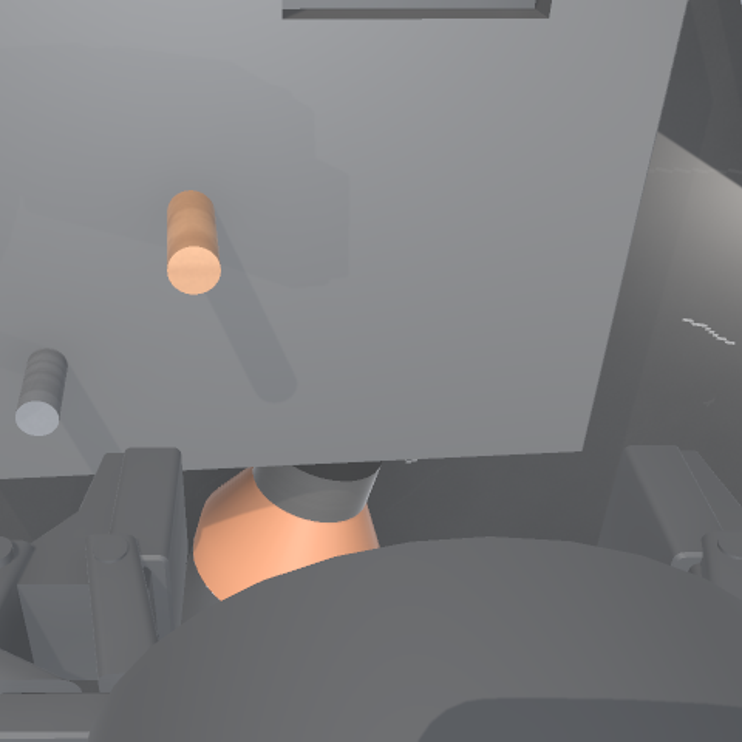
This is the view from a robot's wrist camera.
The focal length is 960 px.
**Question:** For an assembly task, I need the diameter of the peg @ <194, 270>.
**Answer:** Roughly 0.9cm.

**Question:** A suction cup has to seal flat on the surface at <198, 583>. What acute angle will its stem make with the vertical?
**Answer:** Roughly 69 deg.

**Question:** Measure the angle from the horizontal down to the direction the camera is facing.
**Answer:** Roughly 55 deg.

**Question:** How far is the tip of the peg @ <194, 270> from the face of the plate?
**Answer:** Roughly 2.3cm.

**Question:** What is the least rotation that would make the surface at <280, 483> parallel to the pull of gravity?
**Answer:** Roughly 44 deg.

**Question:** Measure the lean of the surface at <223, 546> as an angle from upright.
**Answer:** Roughly 25 deg.

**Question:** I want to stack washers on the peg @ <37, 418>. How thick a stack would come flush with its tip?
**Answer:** Roughly 1.8cm.

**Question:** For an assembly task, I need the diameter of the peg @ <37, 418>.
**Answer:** Roughly 0.8cm.

